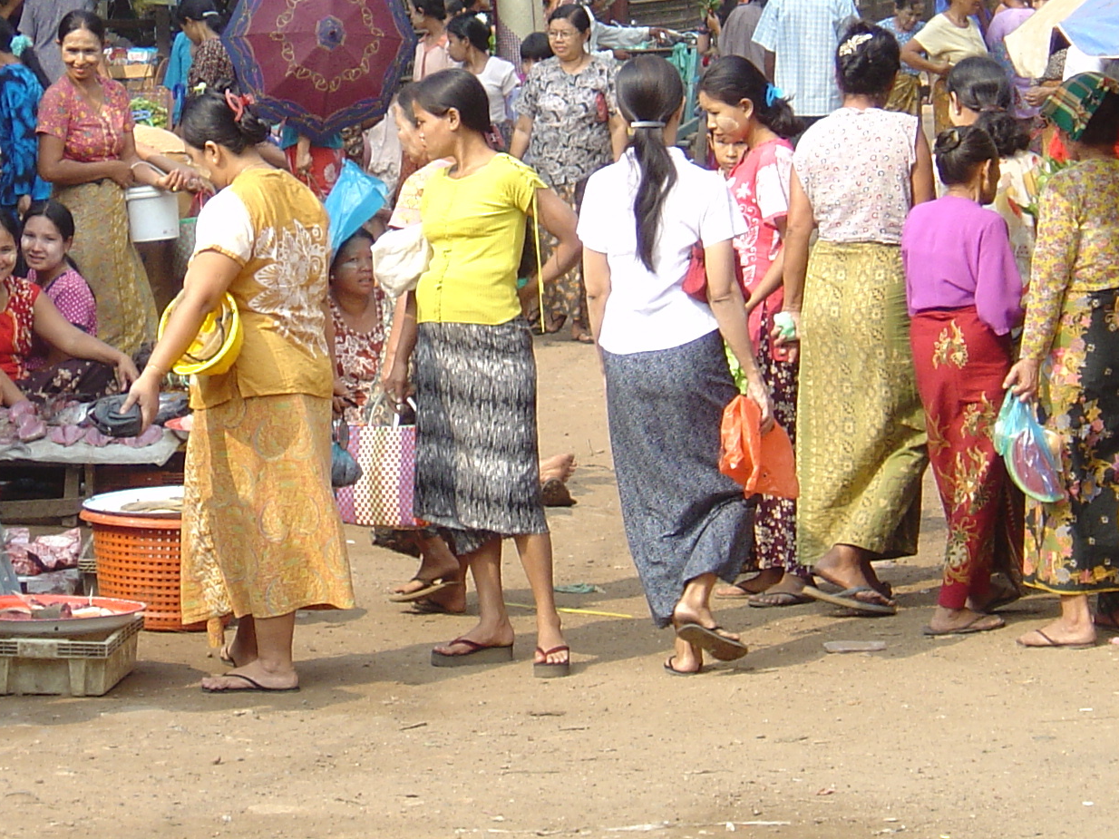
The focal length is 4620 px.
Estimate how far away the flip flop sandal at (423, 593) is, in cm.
1513.3
